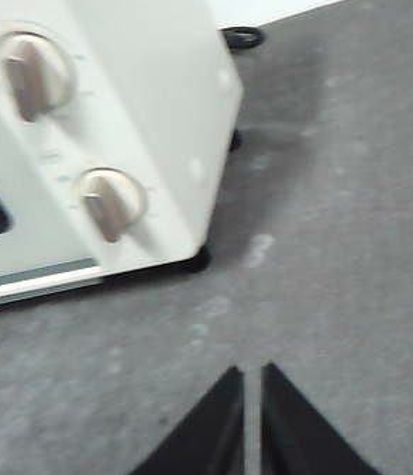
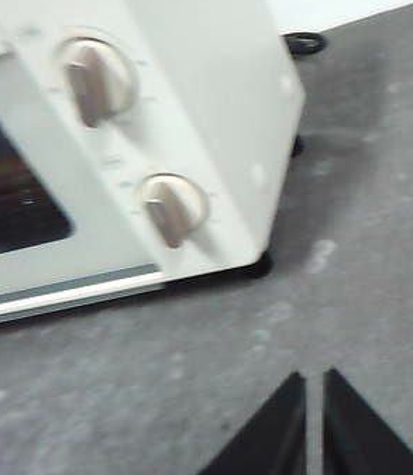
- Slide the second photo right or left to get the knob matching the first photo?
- left
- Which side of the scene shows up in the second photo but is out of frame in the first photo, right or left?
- left
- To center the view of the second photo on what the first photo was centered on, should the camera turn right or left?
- right
